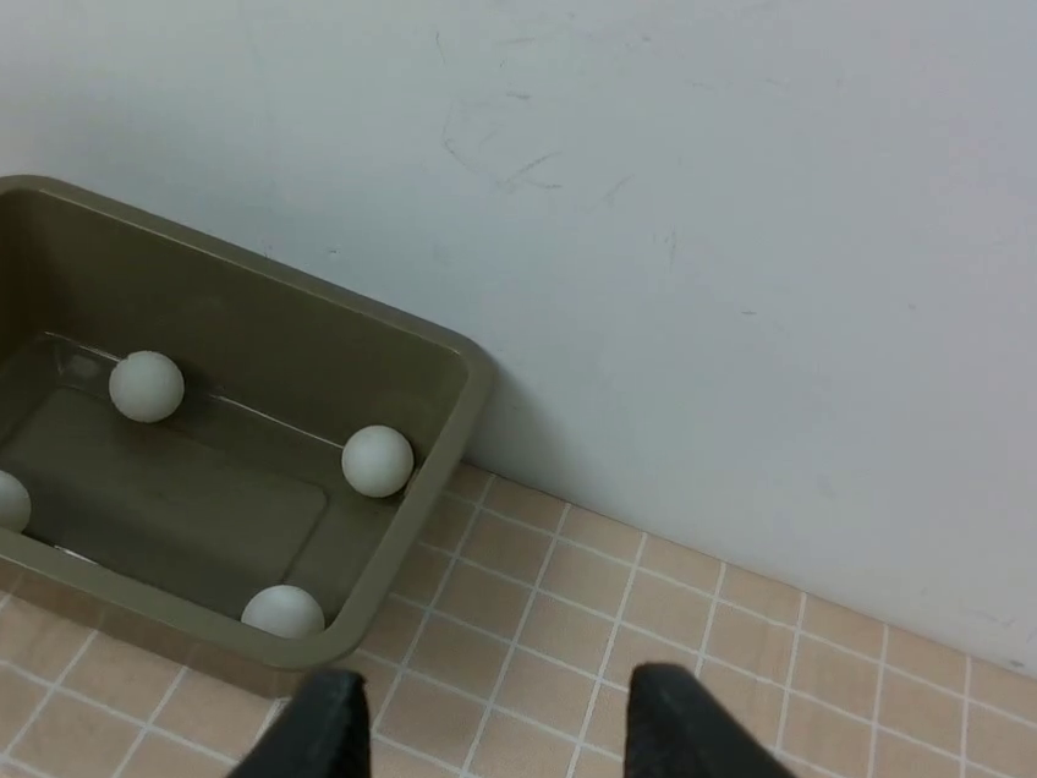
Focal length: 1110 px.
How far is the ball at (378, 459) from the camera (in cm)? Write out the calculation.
Physical size: about 3.9 cm
Edges: (352, 486), (401, 437)
Size in pixels = sqrt((401 - 352)^2 + (486 - 437)^2) = 69 px
Depth = focal length * physical size / size in pixels = 1110 * 3.9 / 69 = 62.7 cm
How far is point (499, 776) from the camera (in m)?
0.537
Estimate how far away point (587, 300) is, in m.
0.566
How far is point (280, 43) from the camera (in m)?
0.523
